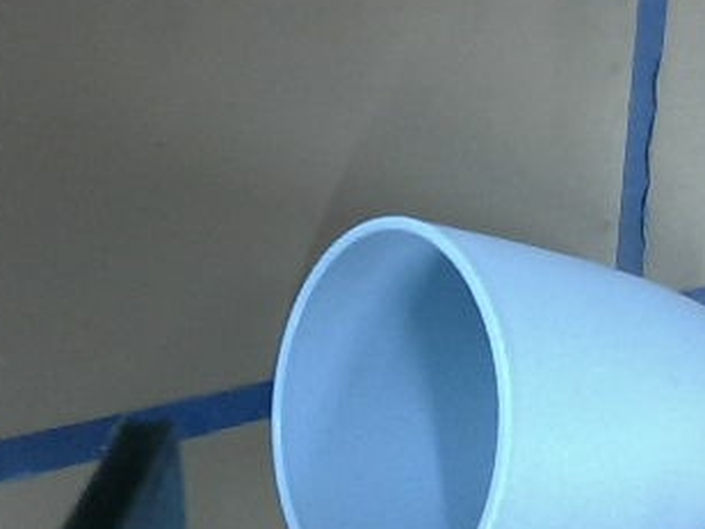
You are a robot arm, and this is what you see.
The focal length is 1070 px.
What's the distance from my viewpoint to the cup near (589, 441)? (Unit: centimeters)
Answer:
18.2
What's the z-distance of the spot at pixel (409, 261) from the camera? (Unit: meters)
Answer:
0.223
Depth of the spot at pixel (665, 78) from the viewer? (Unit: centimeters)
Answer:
26.0
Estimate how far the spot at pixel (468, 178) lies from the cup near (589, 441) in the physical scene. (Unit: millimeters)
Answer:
81
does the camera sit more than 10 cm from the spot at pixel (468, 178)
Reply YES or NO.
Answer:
YES
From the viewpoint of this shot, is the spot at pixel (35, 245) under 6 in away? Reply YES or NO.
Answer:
NO
